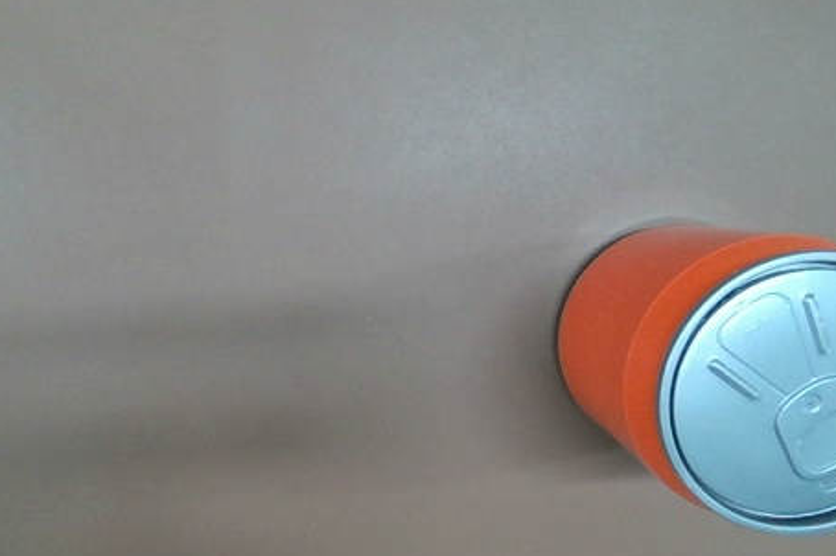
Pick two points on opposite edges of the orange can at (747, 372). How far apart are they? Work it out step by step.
True size ≈ 17.2 cm
Edge pixels: (747, 232), (747, 523)
Size in the image = 523 - 232 = 291 px
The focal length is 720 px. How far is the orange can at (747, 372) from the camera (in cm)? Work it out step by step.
Distance from the camera = focal length · true size / size in the image = 720 · 17.2 / 291 = 42.6 cm
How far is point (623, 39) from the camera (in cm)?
55.5
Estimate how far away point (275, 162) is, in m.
0.585
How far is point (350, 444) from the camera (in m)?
0.632
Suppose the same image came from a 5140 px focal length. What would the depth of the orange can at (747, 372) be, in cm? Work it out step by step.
Distance from the camera = focal length · true size / size in the image = 5140 · 17.2 / 291 = 303.8 cm
